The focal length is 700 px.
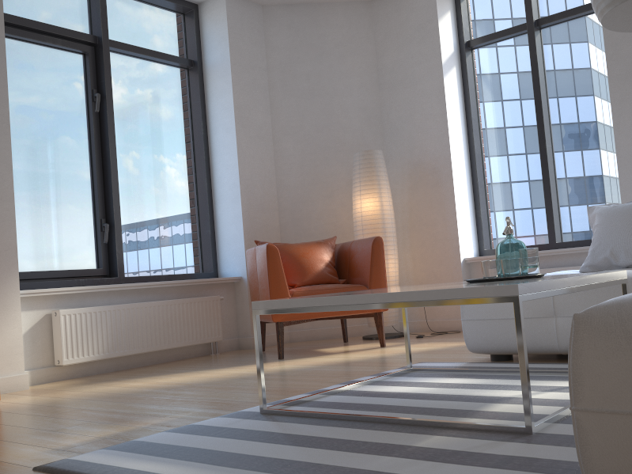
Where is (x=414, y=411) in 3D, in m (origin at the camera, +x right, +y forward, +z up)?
(0.35, 2.49, -0.62)

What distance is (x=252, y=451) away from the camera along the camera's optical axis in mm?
2085

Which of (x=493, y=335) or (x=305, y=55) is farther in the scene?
(x=305, y=55)

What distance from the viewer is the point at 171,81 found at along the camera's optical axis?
5.97 meters

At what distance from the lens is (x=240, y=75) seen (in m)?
5.96

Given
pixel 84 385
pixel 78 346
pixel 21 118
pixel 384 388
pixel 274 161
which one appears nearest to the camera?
pixel 384 388

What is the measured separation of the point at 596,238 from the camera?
3998 mm

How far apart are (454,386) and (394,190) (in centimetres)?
342

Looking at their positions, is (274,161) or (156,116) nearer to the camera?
(156,116)

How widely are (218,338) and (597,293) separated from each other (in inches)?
121

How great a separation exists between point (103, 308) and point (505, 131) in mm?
3621

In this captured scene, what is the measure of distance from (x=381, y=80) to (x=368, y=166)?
3.29 ft

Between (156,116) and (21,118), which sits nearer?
(21,118)

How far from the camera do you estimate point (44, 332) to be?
4.51 m

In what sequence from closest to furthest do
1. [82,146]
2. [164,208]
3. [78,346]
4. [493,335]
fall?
[493,335] → [78,346] → [82,146] → [164,208]

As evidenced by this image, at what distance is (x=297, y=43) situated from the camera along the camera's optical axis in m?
6.28

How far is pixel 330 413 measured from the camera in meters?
2.49

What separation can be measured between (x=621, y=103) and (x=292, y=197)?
272 cm

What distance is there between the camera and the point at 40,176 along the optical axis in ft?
16.2

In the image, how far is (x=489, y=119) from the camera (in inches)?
242

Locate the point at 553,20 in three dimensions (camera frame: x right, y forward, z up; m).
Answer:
(1.93, 5.73, 1.76)

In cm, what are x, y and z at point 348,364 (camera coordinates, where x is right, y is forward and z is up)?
(19, 416, -76)

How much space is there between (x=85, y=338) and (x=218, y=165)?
1.99 metres
